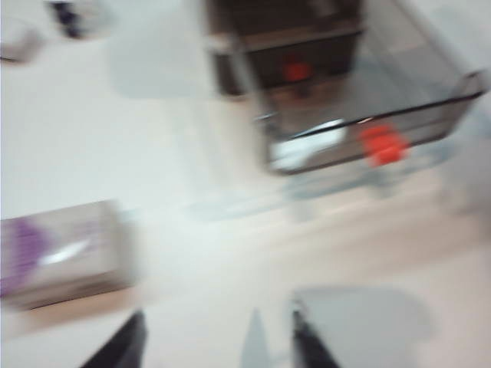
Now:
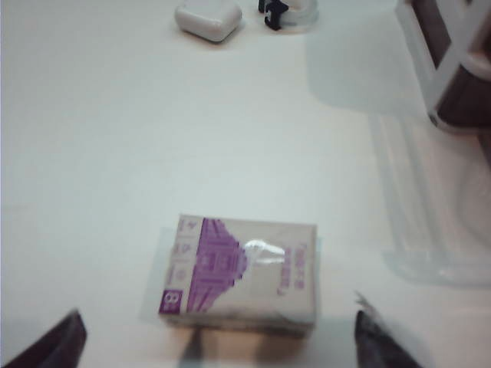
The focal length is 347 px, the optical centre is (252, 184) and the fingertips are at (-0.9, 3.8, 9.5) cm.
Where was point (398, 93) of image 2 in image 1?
[188, 77]
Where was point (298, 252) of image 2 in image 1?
[85, 225]
